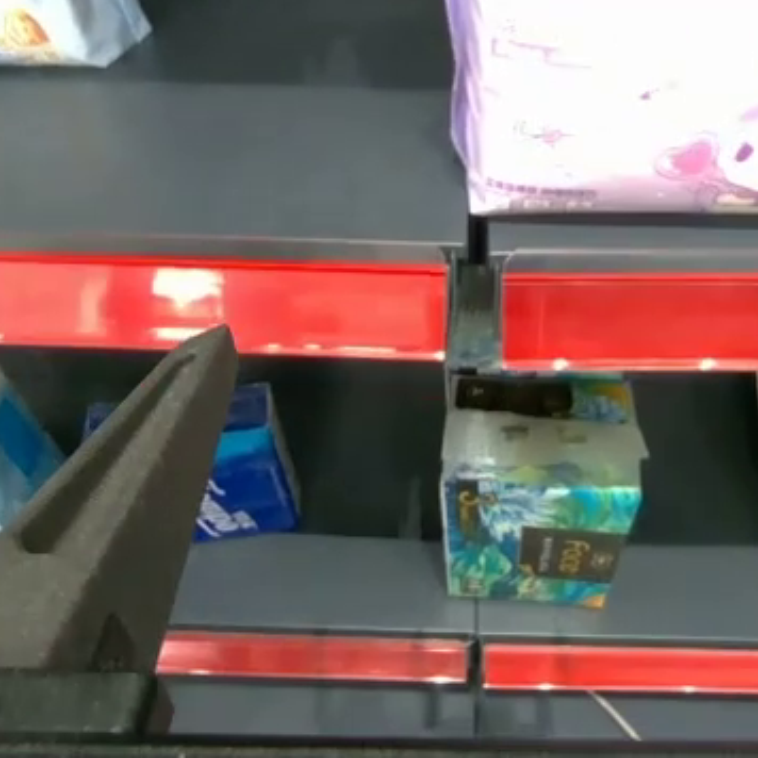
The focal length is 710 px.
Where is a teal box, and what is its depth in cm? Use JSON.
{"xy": [546, 514], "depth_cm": 48.6}
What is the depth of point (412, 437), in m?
0.717
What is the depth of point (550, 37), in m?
0.232
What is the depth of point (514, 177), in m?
0.275
